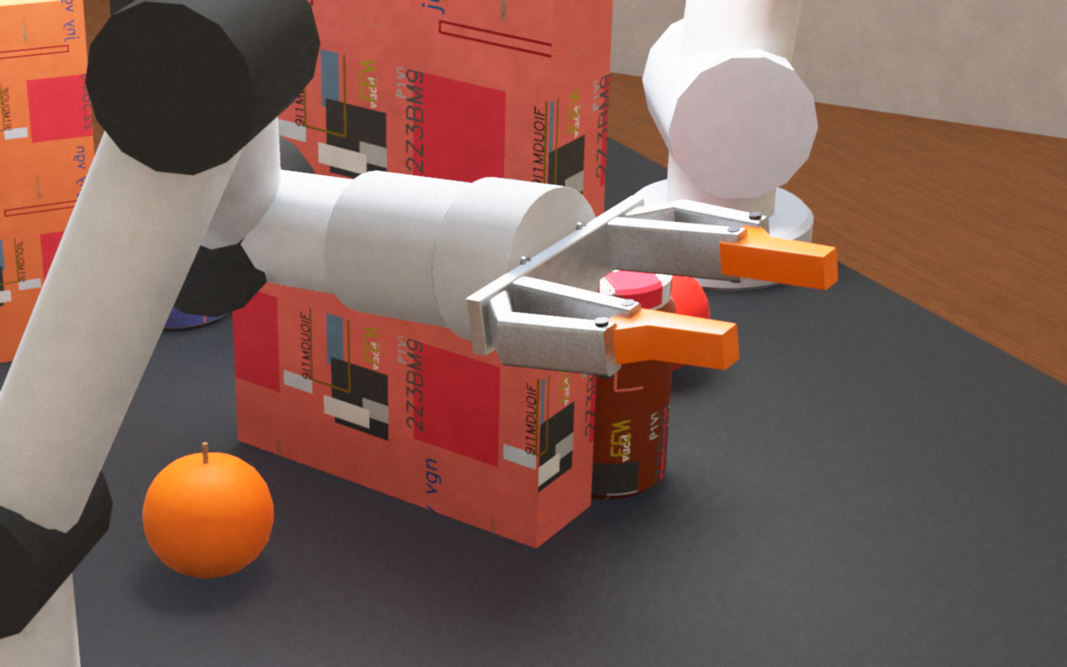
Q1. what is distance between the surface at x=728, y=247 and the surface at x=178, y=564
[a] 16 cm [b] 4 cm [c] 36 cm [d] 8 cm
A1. [c] 36 cm

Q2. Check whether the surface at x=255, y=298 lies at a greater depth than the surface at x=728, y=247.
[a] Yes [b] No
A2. [a] Yes

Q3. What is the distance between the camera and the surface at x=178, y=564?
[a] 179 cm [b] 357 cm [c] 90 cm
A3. [c] 90 cm

